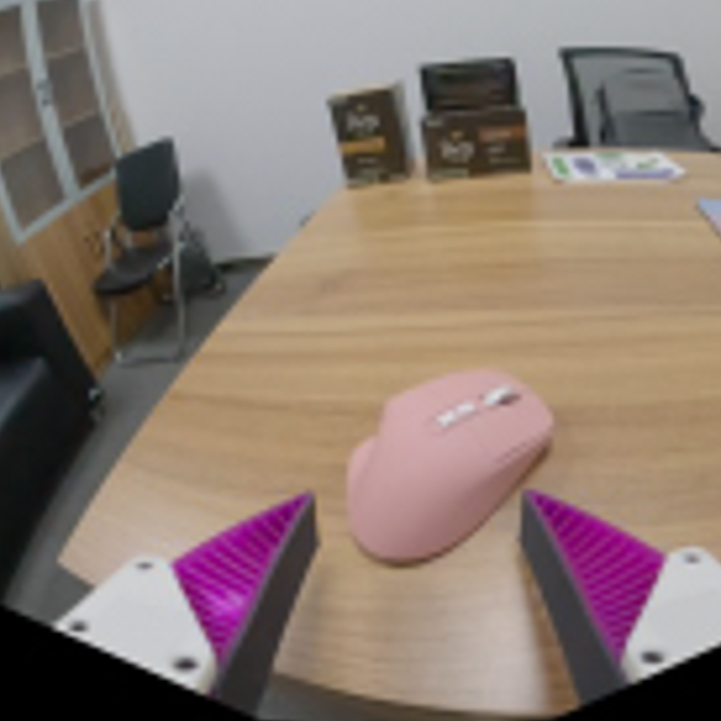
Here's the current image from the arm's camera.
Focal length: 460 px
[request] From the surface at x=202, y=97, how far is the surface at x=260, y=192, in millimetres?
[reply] 570 mm
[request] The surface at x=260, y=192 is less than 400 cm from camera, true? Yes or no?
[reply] Yes
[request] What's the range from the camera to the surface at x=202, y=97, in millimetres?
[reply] 1843 mm
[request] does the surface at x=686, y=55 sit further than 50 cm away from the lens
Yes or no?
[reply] Yes
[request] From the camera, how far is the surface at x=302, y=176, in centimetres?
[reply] 199.9 cm
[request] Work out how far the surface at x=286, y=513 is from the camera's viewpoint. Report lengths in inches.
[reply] 5.6 in
